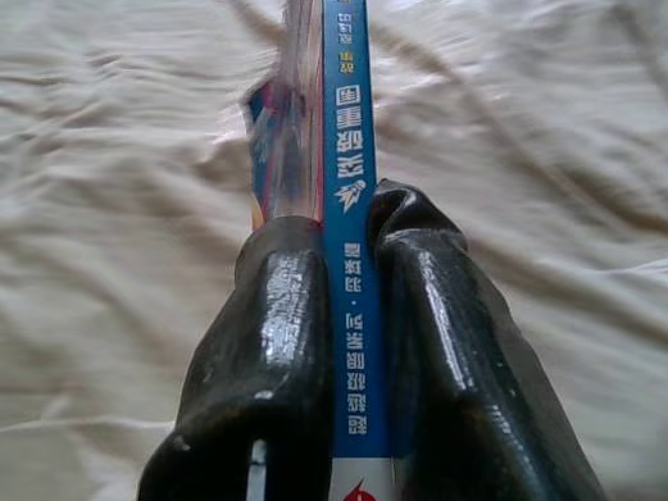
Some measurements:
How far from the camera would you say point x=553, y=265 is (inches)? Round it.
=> 11
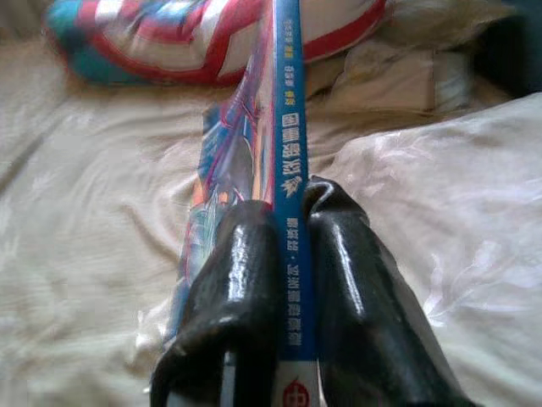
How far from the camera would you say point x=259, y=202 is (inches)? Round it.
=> 3
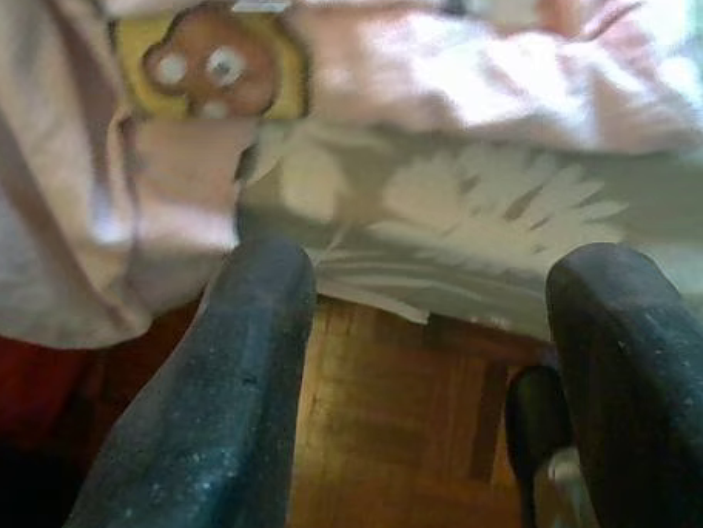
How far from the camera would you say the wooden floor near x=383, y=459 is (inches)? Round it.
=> 29
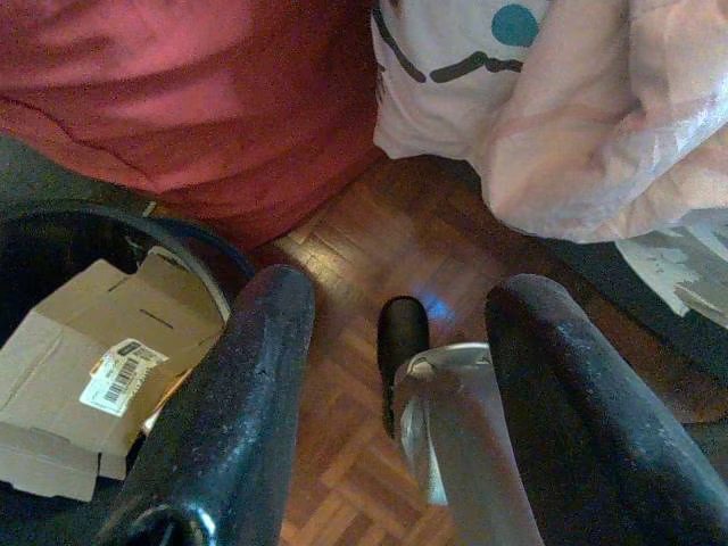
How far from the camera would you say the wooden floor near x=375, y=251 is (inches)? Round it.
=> 25
